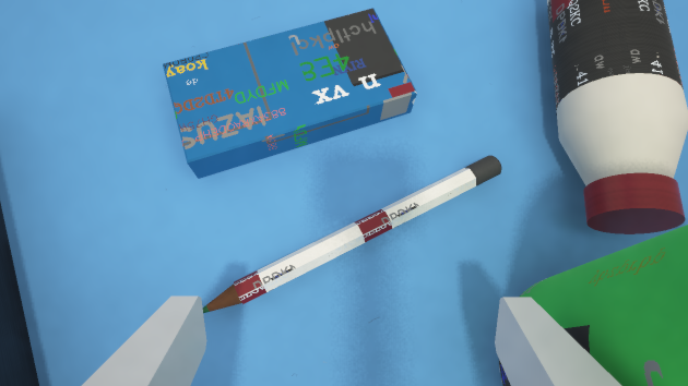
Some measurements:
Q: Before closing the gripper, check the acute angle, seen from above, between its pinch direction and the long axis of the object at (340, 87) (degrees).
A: 20°.
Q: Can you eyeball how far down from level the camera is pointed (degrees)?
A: 69°.
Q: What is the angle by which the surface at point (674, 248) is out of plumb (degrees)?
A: 0°.
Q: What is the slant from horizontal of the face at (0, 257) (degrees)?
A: 90°.
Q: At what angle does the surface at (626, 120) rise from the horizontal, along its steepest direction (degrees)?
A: 34°.
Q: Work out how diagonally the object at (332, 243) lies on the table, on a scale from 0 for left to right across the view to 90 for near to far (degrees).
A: 28°.
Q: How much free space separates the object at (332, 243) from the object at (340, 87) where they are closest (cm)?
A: 4 centimeters.
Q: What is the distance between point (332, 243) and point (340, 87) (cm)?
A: 7 centimeters.
